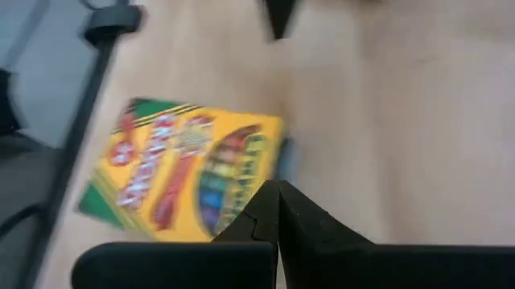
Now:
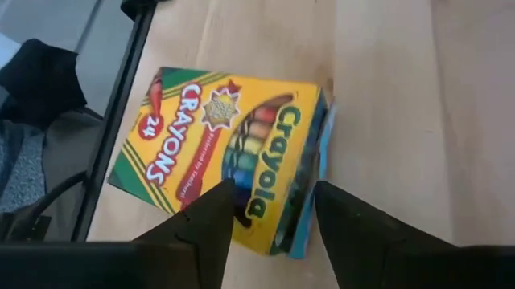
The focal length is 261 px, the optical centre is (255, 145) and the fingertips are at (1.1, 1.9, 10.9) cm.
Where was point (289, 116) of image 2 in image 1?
[257, 144]
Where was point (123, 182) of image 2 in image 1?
[94, 209]
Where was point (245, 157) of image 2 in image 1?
[218, 180]
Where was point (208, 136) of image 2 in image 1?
[182, 162]
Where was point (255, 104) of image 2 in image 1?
[226, 133]
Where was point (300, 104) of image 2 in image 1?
[266, 133]
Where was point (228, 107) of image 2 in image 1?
[200, 136]
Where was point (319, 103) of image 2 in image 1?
[282, 133]
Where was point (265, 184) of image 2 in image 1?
[238, 203]
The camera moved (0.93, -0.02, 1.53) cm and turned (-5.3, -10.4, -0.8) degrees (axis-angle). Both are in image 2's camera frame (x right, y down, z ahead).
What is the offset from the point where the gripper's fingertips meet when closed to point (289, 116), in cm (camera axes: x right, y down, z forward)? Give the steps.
Match in image 1: (257, 144)
Lens distortion: small
Without the rotation = (257, 144) rotated by (5.3, 10.4, 0.8) degrees = (305, 120)
Disparity in x = 305 - 289 = 16 px
Pixels from centre = 305 - 255 = 50 px
Depth = (focal length · move right - pixels from centre · move ahead) / disparity = (261 · 0.93 - 50 · 1.53) / 16 = (242.73 - 76.5) / 16 = 166.23 / 16 = 10.4 cm
Right of the camera = (x - centre x) · depth / focal length = (289 - 255) · 10.4 / 261 = 1.4 cm
Down from the camera = (y - centre y) · depth / focal length = (116 - 145) · 10.4 / 261 = -1.2 cm
Offset = (right, down, depth) - fingertips = (1.4, -1.2, 10.4) - (1.1, 1.9, 10.9) = (0.3, -3.1, -0.5) cm
Between the fingers? no
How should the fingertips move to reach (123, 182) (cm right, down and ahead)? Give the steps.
Match in image 1: (94, 209)
Lens distortion: small
Without the rotation = (94, 209) rotated by (5.3, 10.4, 0.8) degrees = (155, 178)
Disparity in x = 155 - 123 = 32 px
Pixels from centre = 155 - 255 = -100 px
Depth = (focal length · move right - pixels from centre · move ahead) / disparity = (261 · 0.93 - (-100) · 1.53) / 32 = (242.73 - (-153)) / 32 = 395.73 / 32 = 12.4 cm
Right of the camera = (x - centre x) · depth / focal length = (123 - 255) · 12.4 / 261 = -6.3 cm
Down from the camera = (y - centre y) · depth / focal length = (182 - 145) · 12.4 / 261 = 1.8 cm
Offset = (right, down, depth) - fingertips = (-6.3, 1.8, 12.4) - (1.1, 1.9, 10.9) = (-7.4, -0.1, 1.5) cm
Between the fingers? no
